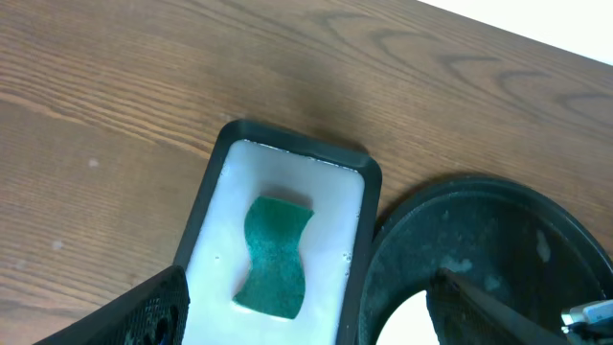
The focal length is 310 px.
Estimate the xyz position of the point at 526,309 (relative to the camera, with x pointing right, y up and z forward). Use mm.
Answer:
(262, -164, 369)

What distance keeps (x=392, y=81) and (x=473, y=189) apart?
18.1 cm

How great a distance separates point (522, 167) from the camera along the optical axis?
16.96 inches

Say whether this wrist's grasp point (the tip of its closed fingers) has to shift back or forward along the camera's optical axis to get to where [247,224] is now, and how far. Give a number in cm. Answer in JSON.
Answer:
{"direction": "forward", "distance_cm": 23.2}

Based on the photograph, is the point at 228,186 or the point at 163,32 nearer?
the point at 228,186

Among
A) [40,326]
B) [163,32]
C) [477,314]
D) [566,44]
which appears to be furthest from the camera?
[566,44]

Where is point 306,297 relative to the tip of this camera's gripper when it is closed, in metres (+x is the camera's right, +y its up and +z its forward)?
(-0.001, -0.101, 0.240)

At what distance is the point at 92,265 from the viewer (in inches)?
12.42

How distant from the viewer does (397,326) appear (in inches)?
13.33

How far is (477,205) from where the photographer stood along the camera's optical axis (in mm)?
396

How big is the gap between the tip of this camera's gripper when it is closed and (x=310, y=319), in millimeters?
264

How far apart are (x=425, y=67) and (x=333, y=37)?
14.2 cm

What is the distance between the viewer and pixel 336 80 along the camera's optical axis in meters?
0.426

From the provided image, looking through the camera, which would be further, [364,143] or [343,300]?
[364,143]

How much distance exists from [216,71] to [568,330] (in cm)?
44.9

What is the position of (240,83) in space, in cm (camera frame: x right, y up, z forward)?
(-8.7, 11.5, 40.2)

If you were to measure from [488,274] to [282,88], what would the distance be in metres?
0.347

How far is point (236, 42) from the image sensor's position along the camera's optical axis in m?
0.419

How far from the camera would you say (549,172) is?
43.5cm

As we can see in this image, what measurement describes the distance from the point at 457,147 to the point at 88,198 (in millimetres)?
455

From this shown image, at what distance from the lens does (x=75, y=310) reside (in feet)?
0.991

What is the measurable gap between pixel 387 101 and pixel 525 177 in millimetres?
218

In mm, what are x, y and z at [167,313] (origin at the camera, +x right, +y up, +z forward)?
(-38, -38, 83)

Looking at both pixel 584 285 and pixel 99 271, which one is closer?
pixel 99 271

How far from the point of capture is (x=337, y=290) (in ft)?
1.121

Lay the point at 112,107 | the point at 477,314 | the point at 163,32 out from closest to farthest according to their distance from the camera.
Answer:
the point at 477,314 → the point at 112,107 → the point at 163,32

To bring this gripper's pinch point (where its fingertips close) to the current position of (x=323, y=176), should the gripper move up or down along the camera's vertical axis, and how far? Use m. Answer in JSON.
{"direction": "up", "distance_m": 0.029}
